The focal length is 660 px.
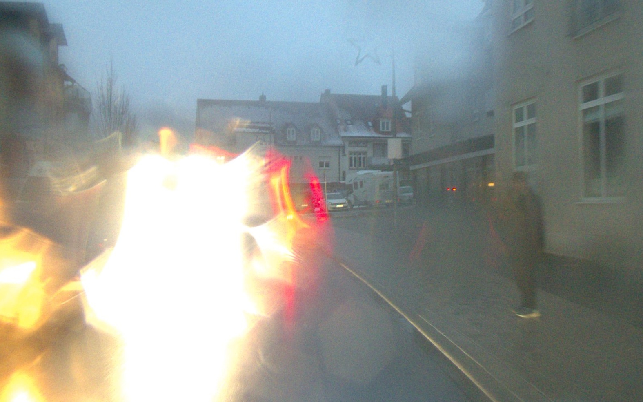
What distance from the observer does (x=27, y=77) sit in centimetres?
2987

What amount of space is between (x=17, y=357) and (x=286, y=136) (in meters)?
68.5

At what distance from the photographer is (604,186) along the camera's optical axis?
43.5 ft

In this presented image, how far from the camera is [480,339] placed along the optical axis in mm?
6920

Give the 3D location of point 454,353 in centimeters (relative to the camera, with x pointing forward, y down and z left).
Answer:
(654, 145, -133)

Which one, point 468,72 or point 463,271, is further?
point 468,72

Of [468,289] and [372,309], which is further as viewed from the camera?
[468,289]

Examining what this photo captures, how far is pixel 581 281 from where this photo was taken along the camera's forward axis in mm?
10819

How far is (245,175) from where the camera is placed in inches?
2862

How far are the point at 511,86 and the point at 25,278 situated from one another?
525 inches

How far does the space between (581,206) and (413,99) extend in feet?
84.4

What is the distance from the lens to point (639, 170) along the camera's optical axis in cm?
1195

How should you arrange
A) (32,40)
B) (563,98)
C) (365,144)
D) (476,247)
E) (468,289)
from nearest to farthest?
(468,289)
(563,98)
(476,247)
(32,40)
(365,144)

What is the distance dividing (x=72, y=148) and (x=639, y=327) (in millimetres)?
43853

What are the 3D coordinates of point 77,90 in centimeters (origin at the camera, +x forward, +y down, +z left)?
(3824, -605, 1409)

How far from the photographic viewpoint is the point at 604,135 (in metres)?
15.7

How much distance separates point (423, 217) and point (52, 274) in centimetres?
2802

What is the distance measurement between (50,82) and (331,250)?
75.2 ft

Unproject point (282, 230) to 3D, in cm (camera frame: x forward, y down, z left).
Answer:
(1927, 81, 113)

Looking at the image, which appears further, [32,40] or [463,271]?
[32,40]

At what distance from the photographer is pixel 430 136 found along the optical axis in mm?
37716

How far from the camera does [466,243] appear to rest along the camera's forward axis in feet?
63.4

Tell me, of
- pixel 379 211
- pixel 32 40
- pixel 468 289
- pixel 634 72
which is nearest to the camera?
pixel 468 289
